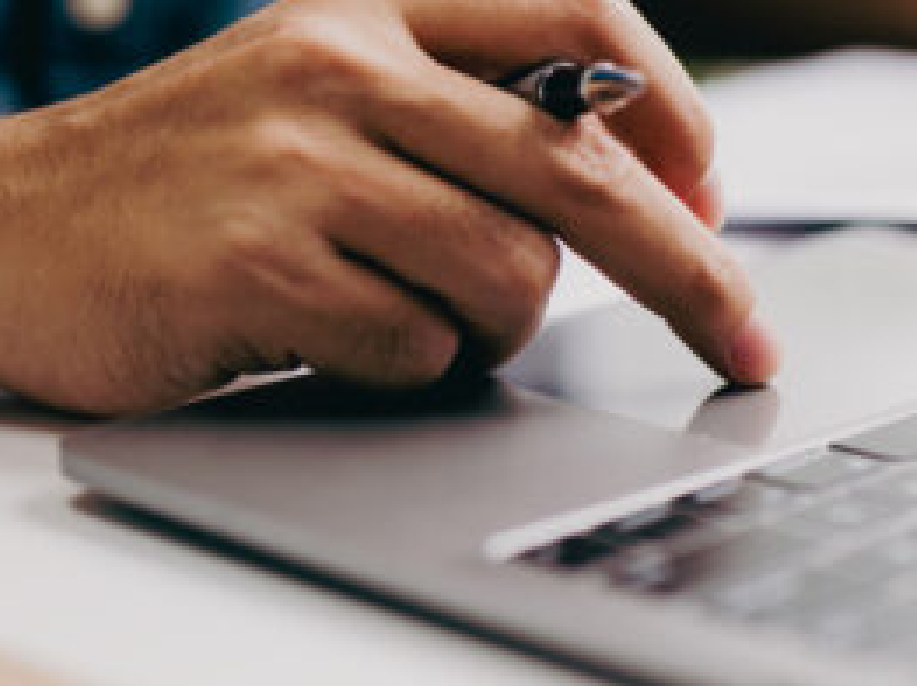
Estimate how far from the lens the pen located at (575, 89) is. I need it in centimeters. Answer: 53.5 centimetres.
Grasp planning: width of the pen located at (575, 89) in centimeters? Answer: 1.1 centimetres.
